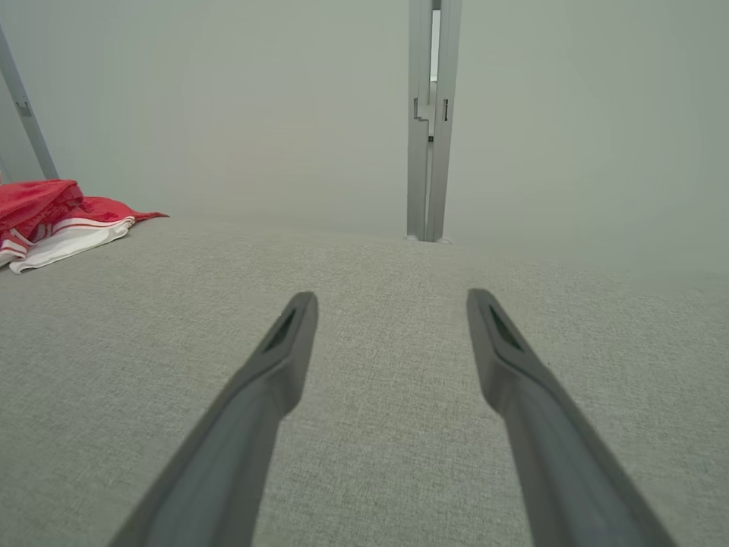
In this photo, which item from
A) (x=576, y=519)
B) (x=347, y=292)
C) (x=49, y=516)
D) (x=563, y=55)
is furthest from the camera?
(x=563, y=55)

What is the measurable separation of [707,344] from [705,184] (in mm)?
450

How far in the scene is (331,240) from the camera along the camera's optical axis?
47.0 centimetres

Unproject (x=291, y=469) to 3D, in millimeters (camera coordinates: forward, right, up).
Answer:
(207, -40, -108)

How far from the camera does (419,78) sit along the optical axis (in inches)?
25.00

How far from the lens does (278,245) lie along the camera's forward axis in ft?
1.494

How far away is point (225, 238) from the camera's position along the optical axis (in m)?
0.479

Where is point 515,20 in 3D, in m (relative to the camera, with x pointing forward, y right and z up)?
(0.550, 0.230, 0.383)

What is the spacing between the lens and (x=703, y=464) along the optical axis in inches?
7.68

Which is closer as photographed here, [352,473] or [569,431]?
[569,431]

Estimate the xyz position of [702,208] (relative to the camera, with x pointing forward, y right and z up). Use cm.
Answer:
(58.6, 56.0, 10.7)

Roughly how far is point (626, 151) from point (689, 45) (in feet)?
0.521

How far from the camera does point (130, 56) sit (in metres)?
0.780

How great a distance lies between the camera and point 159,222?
0.556 m

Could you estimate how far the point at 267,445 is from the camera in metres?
0.076

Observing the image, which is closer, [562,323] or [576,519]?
[576,519]

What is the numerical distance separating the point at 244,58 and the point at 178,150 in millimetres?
278

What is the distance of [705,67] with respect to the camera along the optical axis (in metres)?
0.501

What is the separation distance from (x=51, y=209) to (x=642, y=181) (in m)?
0.875

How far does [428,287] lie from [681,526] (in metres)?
0.233

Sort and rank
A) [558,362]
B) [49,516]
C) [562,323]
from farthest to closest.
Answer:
[562,323]
[558,362]
[49,516]

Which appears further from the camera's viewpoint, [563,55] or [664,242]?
[664,242]
